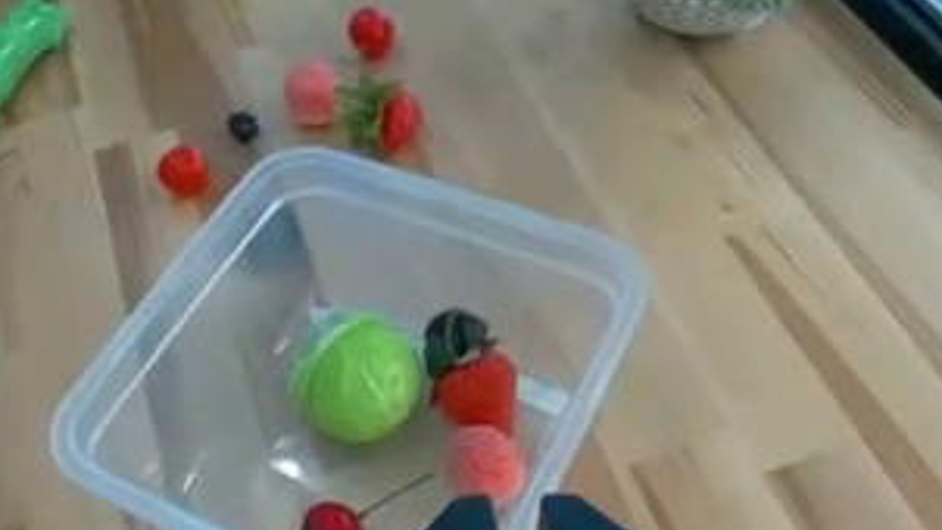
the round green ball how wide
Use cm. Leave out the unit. 5.1
